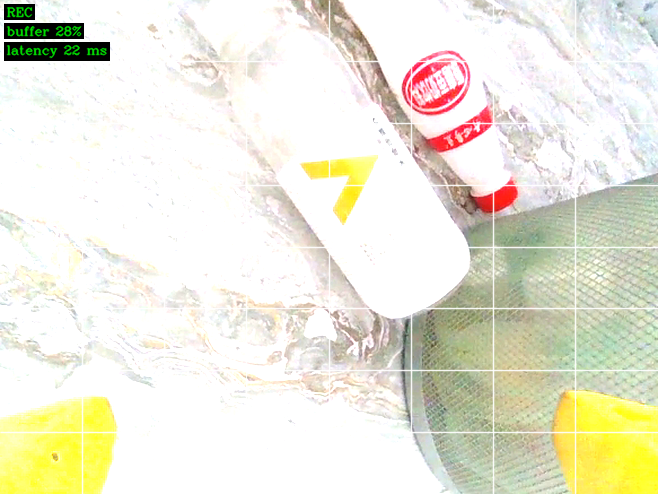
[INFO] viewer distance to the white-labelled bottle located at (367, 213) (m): 0.217
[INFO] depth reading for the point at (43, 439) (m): 0.071
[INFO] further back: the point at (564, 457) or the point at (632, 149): point at (632, 149)
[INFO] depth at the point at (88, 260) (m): 0.203
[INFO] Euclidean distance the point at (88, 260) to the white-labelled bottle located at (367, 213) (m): 0.133
